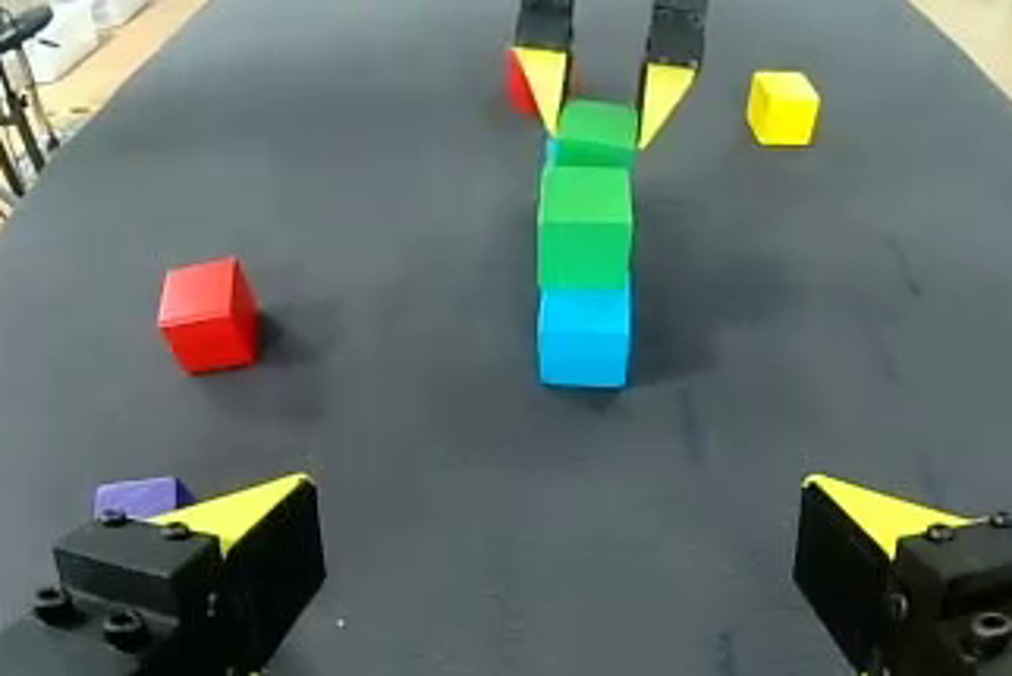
**Hey, how wide's the green cube at 586,199 in inches? Digits only.**
1.2

**Jaw opening for the blue cube at 586,325 in inches? Digits only.**
1.2

**How far does the camera sit from the blue cube at 586,325 in inches? Digits only.**
8.5

**Measure the straight-line distance from the blue cube at 586,325 to the green cube at 586,199. Answer in inches. Digits only.**
1.6

